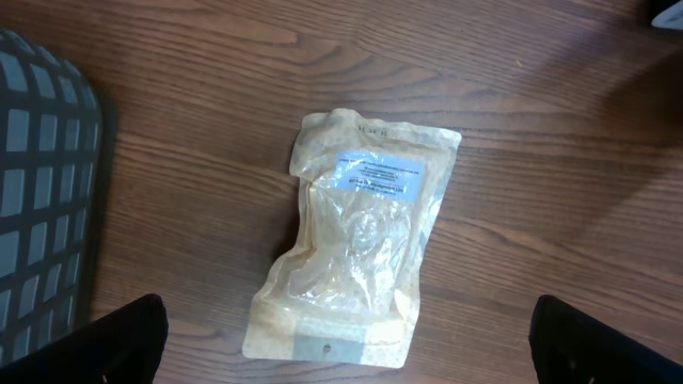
point (90, 88)-to-point (470, 355) depth gap	3.0 inches
far object point (407, 329) vs point (43, 94)	Point (407, 329)
lens-to-point (125, 320) distance	3.1 inches
point (660, 41) distance from viewpoint	12.3 inches
